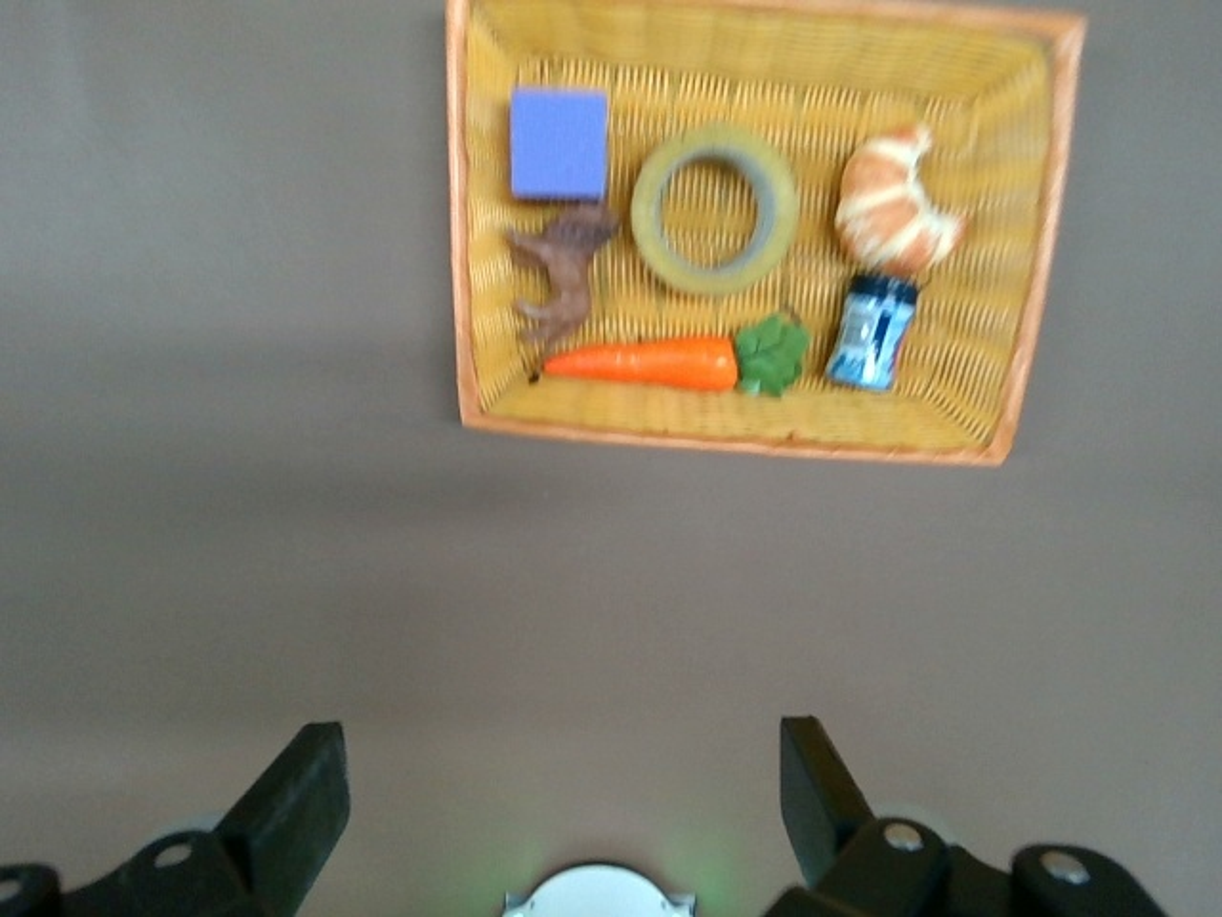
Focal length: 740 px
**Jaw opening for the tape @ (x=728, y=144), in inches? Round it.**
4 in

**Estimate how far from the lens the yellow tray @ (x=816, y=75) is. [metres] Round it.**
0.50 m

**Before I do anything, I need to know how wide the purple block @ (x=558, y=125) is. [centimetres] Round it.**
6 cm

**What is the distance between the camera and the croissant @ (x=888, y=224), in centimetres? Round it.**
50 cm

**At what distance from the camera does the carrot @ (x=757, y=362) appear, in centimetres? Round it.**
53 cm

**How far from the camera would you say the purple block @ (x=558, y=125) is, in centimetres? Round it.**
46 cm

